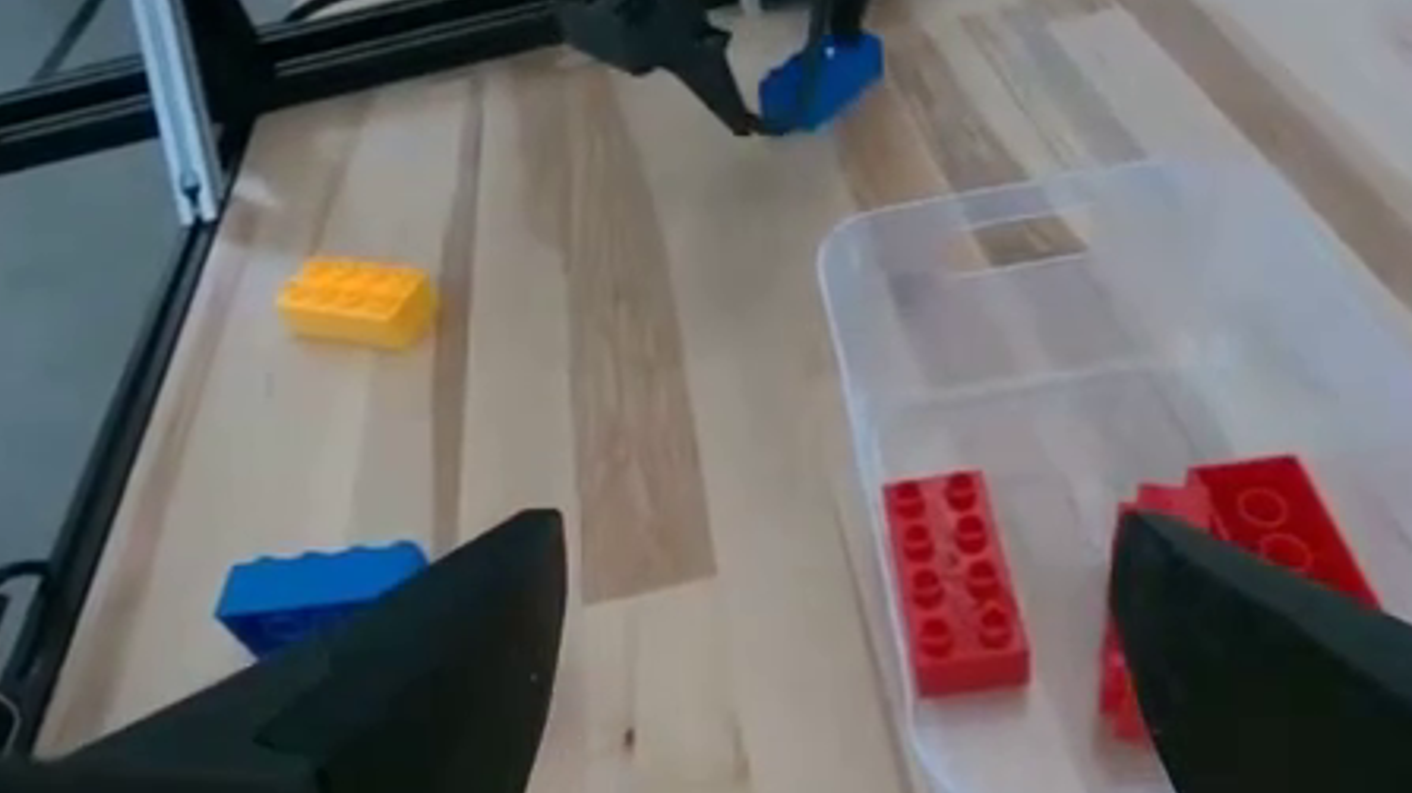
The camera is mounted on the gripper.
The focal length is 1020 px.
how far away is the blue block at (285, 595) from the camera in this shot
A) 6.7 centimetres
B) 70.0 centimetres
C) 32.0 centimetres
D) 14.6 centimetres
C
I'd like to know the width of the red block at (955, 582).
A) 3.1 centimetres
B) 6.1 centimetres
A
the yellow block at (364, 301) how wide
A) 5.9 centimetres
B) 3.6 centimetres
B
